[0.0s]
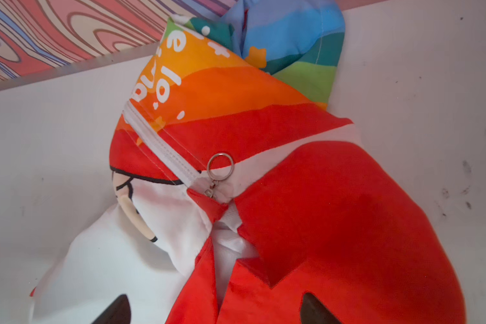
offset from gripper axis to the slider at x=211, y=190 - 0.008 m left, then 0.005 m up
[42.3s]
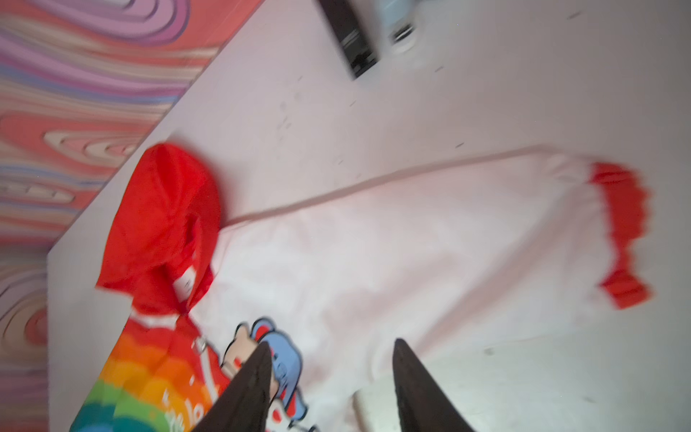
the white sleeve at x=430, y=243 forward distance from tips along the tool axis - 0.114 m
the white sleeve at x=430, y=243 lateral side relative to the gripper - Right
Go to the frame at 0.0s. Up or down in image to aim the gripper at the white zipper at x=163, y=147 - Up
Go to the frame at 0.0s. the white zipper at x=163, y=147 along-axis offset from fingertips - 0.125 m
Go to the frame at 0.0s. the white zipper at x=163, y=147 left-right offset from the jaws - 0.053 m left
